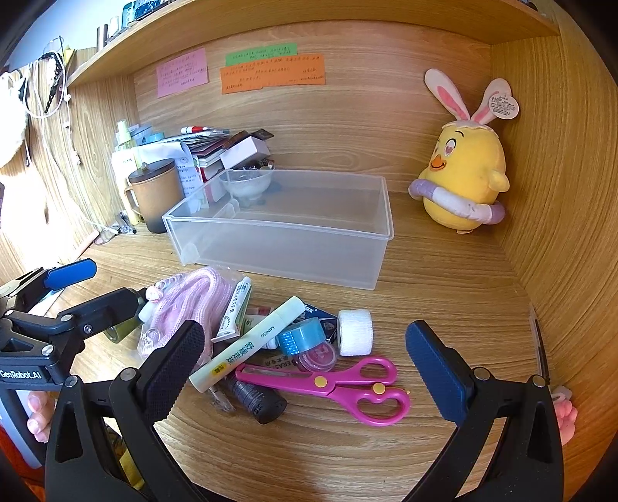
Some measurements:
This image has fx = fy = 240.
foreground pick, the white bandage roll near (355, 332) vs the dark cylinder near (257, 400) - The dark cylinder.
3D distance between the dark cylinder near (257, 400) and the yellow plush chick near (463, 182) - 34.0 cm.
the white bandage roll near (355, 332) width - 2.7 cm.
deeper object, the pale green tube near (251, 344) vs the yellow plush chick near (463, 182) - The yellow plush chick.
distance from the pale green tube near (251, 344) to the white bandage roll near (355, 332) - 7.9 cm.
